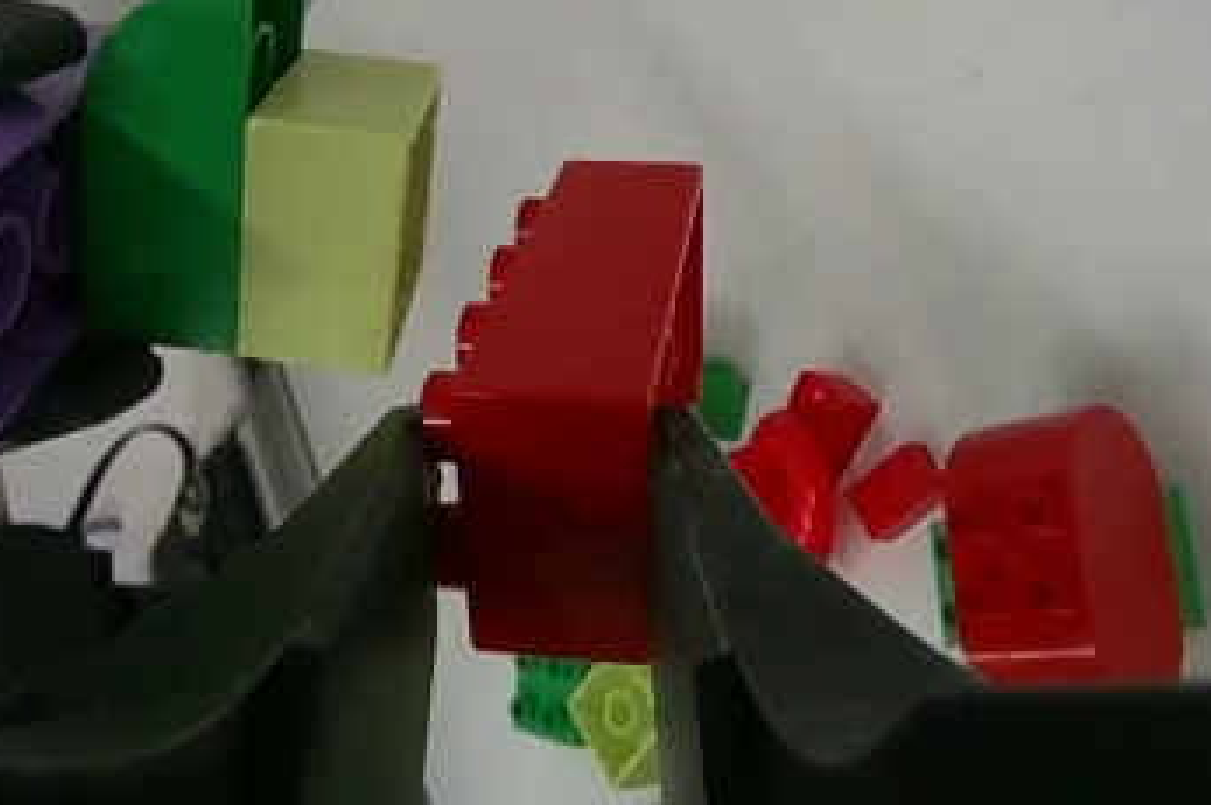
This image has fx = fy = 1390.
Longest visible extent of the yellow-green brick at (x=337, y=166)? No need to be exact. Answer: 41 mm
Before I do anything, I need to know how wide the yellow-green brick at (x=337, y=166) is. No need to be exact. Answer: 21 mm
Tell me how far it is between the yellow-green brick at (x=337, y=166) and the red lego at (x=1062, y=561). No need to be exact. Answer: 185 mm
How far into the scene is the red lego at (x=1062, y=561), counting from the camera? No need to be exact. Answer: 279 mm
